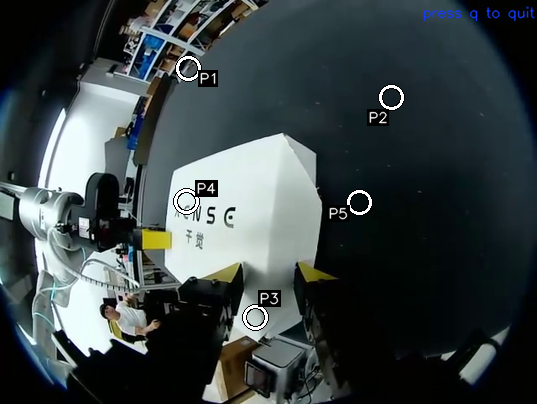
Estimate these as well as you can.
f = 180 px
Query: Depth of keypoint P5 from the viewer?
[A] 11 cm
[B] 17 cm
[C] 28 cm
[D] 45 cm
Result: [A]
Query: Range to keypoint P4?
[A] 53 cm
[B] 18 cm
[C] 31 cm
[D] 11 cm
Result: [B]
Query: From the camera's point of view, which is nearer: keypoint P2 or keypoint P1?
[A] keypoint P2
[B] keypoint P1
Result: [A]
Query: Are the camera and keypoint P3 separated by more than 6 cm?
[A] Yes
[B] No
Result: [A]
